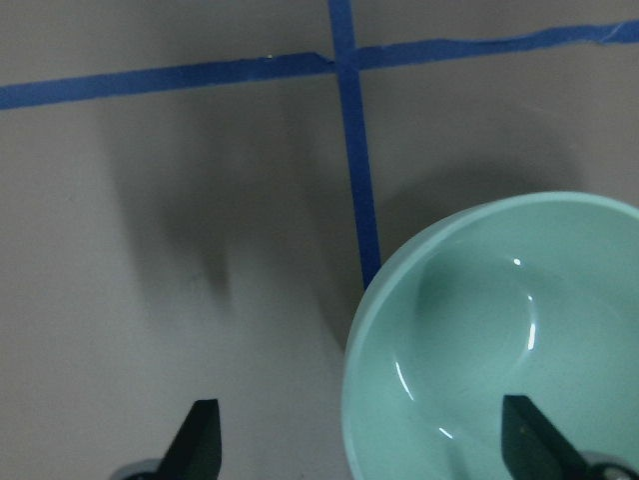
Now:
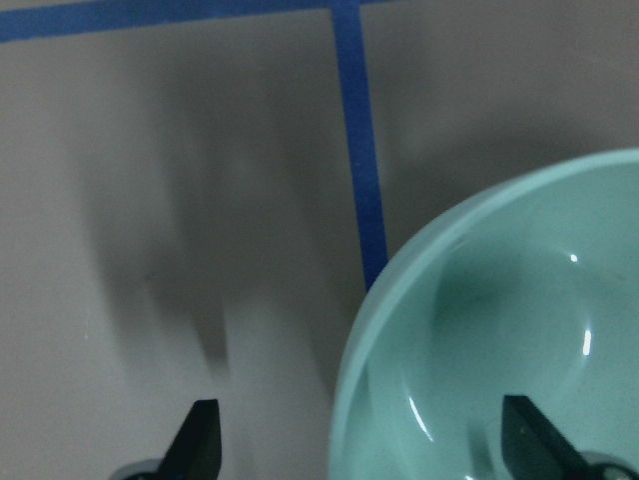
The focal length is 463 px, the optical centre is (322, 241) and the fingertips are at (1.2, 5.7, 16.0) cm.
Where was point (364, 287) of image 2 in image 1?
[363, 285]
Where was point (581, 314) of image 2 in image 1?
[530, 307]
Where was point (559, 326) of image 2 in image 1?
[513, 316]
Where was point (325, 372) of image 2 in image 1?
[329, 349]
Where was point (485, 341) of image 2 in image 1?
[456, 327]
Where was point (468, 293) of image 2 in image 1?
[443, 290]
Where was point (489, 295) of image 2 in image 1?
[459, 292]
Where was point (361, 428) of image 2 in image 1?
[357, 388]
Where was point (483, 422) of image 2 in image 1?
[454, 392]
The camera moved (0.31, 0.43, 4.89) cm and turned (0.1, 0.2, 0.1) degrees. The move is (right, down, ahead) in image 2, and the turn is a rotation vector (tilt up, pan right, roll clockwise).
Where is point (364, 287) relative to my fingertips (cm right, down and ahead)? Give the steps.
Same point in image 1: (363, 285)
Lens distortion: small
With the camera's turn undone = (363, 285) rotated by (-0.1, -0.2, -0.1) degrees = (361, 286)
Shift in x = 361 − 364 = -3 px, too small to triangulate
Depth by eye ≈ 17.4 cm
Right of the camera = (x − centre x) × depth ÷ focal length = (364 − 322) × 17.4 ÷ 463 = 1.6 cm
Down from the camera = (y − centre y) × depth ÷ focal length = (287 − 241) × 17.4 ÷ 463 = 1.7 cm
From the fingertips = (right, down, depth) − fingertips = (1.6, 1.7, 17.4) − (1.2, 5.7, 16.0) = (0.4, -4.0, 1.4) cm
Would closing now pinch that exact spot? no
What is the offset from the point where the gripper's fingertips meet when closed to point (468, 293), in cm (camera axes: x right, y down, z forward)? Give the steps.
Same point in image 1: (443, 290)
Lens distortion: small
With the camera's turn undone = (443, 290) rotated by (-0.1, -0.2, -0.1) degrees = (441, 291)
Shift in x = 441 − 468 = -27 px
Pixels from centre = 441 − 322 = 119 px
Depth = (focal length × move right − pixels from centre × move ahead) ÷ shift = (463 × 0.31 − 119 × 4.89) ÷ (-27) = (143.53 − 581.91) ÷ (-27) = -438.38 ÷ (-27) = 16.2 cm
Right of the camera = (x − centre x) × depth ÷ focal length = (468 − 322) × 16.2 ÷ 463 = 5.1 cm
Down from the camera = (y − centre y) × depth ÷ focal length = (293 − 241) × 16.2 ÷ 463 = 1.8 cm
From the fingertips = (right, down, depth) − fingertips = (5.1, 1.8, 16.2) − (1.2, 5.7, 16.0) = (3.9, -3.9, 0.2) cm
Would closing now pinch that exact spot? no
